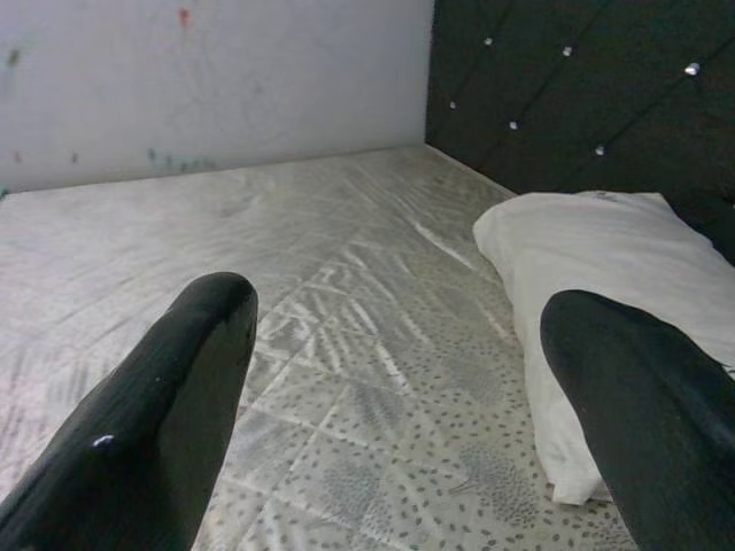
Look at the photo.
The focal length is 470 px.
Is point 587,510 nearer the camera than point 63,49, or is it the reverse?
A: point 587,510
B: point 63,49
A

What's the depth of point 645,277 in this frame?
A: 29.9 cm
B: 58.1 cm
B

ok so point 24,219 and point 521,470, which one is further away from the camera in this shot
A: point 521,470
B: point 24,219
B

how far away is point 521,470 from point 24,219
A: 108.0 cm
B: 216.8 cm
A

How far does the camera sit from point 435,248?
A: 47.1 cm
B: 95.7 cm
B

For this image, determine the depth of point 487,240.
A: 89.3 cm
B: 18.9 cm
C: 41.1 cm
D: 193.8 cm
A

Q: distance between point 487,240 and point 63,49?
A: 102.7 cm
B: 48.0 cm
C: 70.2 cm
D: 32.8 cm
A

